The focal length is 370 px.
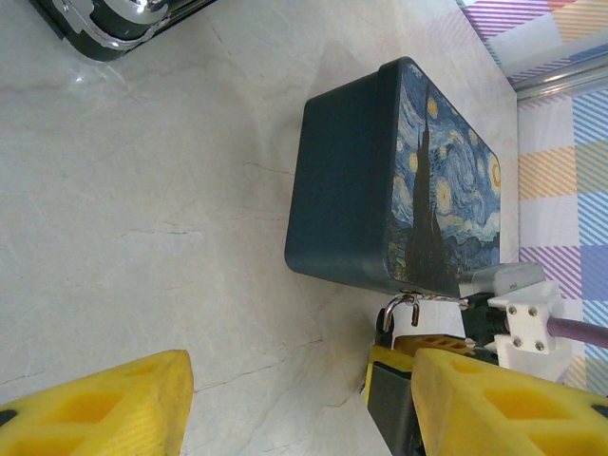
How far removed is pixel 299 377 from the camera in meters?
0.24

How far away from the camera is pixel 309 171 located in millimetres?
238

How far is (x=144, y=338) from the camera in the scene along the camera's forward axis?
171 mm

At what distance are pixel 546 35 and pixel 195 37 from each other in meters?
0.61

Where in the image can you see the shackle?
(399, 310)

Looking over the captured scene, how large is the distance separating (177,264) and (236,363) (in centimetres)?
6.5

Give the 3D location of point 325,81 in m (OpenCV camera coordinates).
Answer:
(0.020, -0.110, 0.277)

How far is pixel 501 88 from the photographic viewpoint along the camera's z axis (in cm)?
60.0

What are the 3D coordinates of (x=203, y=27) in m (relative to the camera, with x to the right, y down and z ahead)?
(-0.052, -0.111, 0.204)

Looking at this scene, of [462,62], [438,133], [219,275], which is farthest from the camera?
[462,62]

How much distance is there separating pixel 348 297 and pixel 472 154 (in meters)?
0.14

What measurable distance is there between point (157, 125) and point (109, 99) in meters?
0.02

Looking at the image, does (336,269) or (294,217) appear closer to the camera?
(336,269)

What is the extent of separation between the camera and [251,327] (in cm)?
21.4

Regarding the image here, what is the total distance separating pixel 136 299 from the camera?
16.9 centimetres

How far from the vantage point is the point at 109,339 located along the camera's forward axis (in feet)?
0.52

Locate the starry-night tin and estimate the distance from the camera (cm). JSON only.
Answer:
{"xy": [380, 180], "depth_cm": 19.4}

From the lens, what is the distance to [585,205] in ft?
2.00

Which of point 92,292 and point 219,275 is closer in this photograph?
point 92,292
